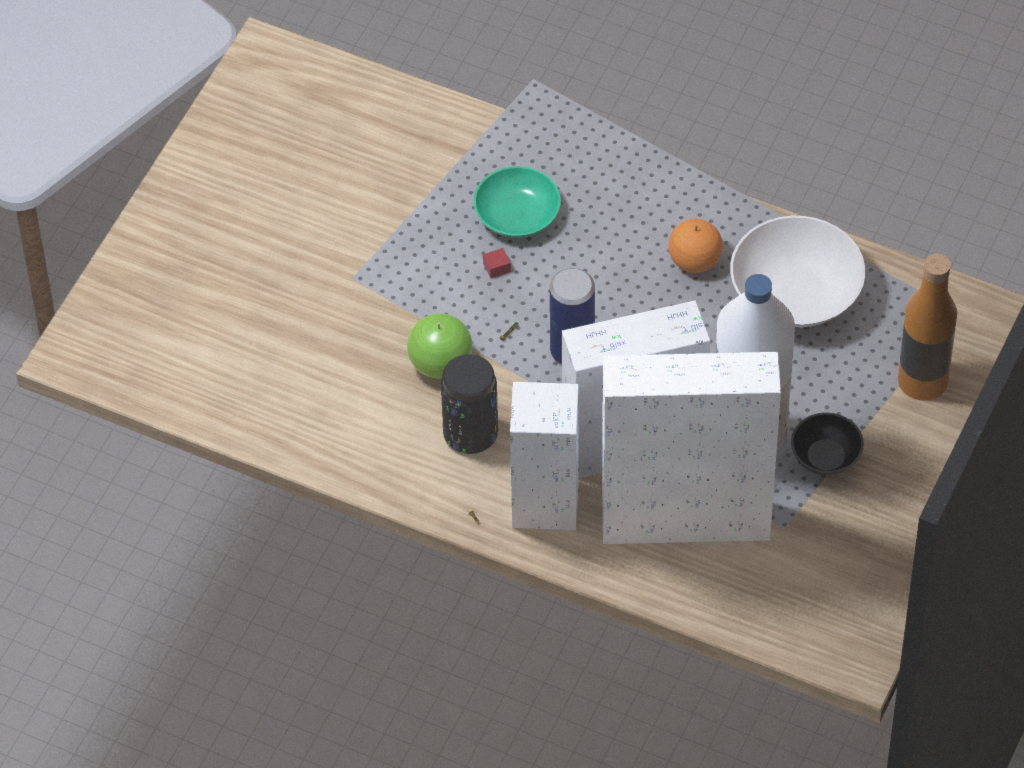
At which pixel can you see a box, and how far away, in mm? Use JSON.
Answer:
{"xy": [544, 455], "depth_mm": 4581}

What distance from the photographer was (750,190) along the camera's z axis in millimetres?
6175

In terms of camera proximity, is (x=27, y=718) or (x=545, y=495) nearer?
(x=545, y=495)

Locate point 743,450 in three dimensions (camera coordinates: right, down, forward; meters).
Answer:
(0.258, 0.074, 4.539)

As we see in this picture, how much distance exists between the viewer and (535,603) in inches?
226.82

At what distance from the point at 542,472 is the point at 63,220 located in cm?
174.1

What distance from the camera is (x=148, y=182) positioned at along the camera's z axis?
500.3 cm

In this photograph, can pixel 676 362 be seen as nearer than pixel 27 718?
Yes

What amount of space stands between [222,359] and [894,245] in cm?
157.2

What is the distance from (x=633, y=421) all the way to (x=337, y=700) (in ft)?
4.29

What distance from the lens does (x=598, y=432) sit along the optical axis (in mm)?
4678

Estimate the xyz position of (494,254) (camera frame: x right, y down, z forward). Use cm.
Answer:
(-2.1, -15.6, 491.0)

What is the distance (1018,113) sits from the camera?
246.17 inches

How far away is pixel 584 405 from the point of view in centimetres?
462.5

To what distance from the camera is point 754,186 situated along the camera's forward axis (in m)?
6.18

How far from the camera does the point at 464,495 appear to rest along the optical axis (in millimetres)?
4736

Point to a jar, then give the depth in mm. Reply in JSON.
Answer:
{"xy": [469, 404], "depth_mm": 4681}

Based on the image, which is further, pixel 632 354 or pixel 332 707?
pixel 332 707

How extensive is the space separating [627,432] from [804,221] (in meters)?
0.52
